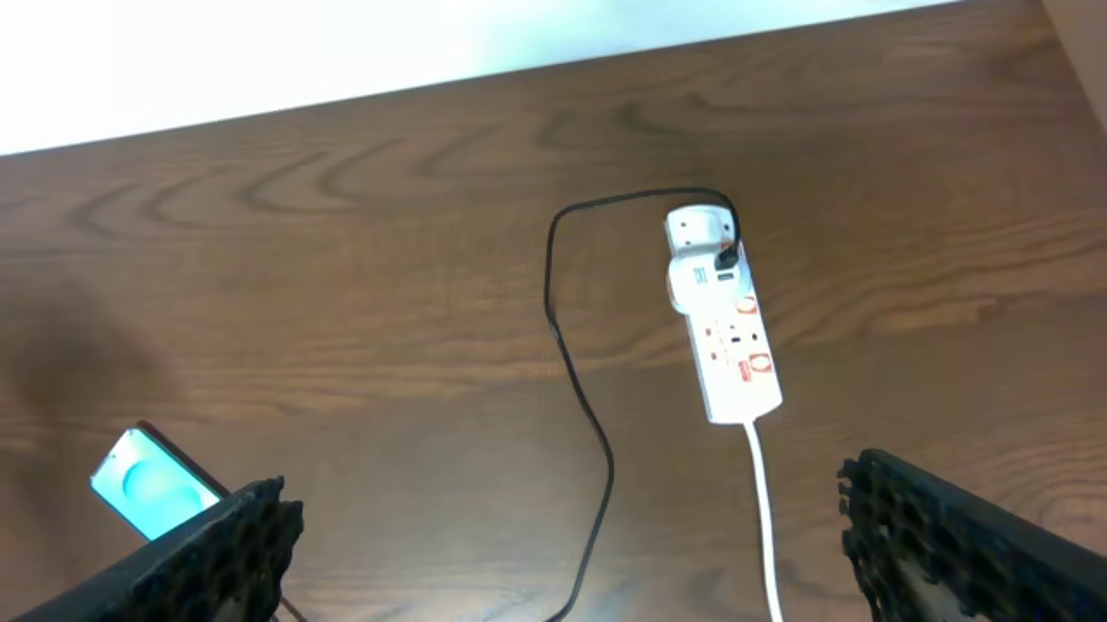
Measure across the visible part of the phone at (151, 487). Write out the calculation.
Physical span ~ 7.1 cm
Opposite edges: (125, 517), (179, 458)
Span in pixels = sqrt((179 - 125)**2 + (517 - 458)**2) = 80 px
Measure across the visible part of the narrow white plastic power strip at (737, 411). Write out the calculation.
Physical span ~ 6.3 cm
Opposite edges: (710, 419), (780, 401)
Span in pixels = sqrt((780 - 710)**2 + (419 - 401)**2) = 72 px
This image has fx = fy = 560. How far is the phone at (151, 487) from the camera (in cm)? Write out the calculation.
Distance from the camera = focal length * physical span / span in pixels = 560 * 7.1 / 80 = 49.7 cm
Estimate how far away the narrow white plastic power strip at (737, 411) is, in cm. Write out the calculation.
Distance from the camera = focal length * physical span / span in pixels = 560 * 6.3 / 72 = 49.0 cm
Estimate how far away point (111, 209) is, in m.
0.627
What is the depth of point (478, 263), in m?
0.573
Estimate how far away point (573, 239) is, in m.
0.572
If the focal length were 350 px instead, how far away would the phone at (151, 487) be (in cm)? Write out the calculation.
Distance from the camera = focal length * physical span / span in pixels = 350 * 7.1 / 80 = 31.1 cm
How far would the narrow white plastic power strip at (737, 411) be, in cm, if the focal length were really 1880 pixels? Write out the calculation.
Distance from the camera = focal length * physical span / span in pixels = 1880 * 6.3 / 72 = 164.5 cm
